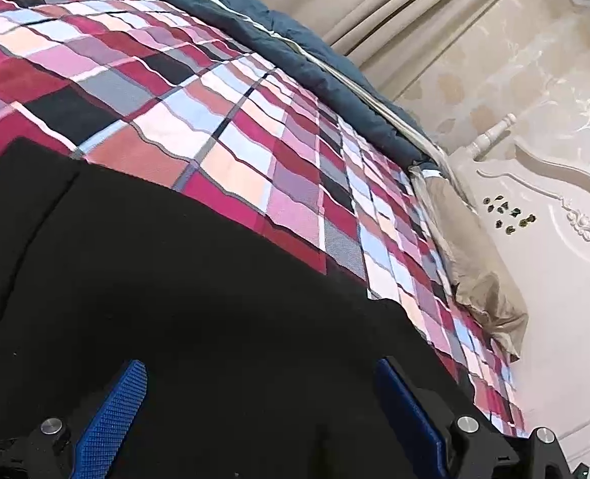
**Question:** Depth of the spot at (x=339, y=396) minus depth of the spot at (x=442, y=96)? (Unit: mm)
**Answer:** Approximately -1359 mm

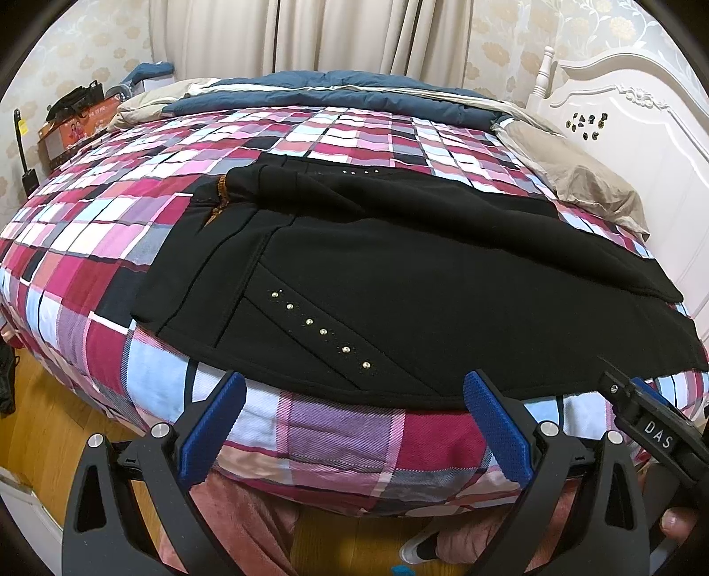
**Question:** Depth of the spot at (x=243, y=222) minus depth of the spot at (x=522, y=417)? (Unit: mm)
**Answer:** Approximately 168 mm

